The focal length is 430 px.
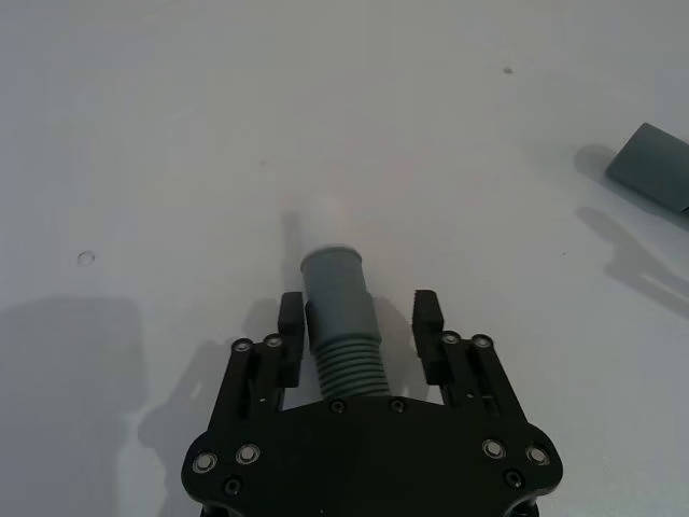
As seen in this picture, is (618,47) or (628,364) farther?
(618,47)

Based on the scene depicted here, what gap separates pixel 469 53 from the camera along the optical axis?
230mm

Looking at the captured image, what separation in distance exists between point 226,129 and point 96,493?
15.2 centimetres

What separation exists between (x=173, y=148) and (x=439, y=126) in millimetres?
124

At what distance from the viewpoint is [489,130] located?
202mm

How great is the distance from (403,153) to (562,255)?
81 millimetres

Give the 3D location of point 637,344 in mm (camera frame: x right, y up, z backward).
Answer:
(105, -30, -150)

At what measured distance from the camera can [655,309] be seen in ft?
0.512

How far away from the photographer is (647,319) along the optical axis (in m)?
0.155

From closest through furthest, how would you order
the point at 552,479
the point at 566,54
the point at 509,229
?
the point at 552,479 < the point at 509,229 < the point at 566,54

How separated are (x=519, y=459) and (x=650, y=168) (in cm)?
14.2

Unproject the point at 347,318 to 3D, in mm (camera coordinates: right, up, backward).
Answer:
(1, -21, -150)

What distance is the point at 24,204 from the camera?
178 mm

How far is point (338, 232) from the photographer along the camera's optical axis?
174mm

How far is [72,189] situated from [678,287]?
25.0 centimetres

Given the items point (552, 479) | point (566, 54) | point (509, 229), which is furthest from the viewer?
point (566, 54)

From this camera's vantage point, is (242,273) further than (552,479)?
Yes

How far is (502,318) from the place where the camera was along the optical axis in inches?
6.14

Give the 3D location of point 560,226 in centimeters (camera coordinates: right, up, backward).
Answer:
(9.0, 1.4, -17.5)

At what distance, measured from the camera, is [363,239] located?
17.2 centimetres

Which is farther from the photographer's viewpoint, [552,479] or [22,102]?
[22,102]

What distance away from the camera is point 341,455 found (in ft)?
0.328

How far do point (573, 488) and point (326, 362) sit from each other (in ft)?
0.282
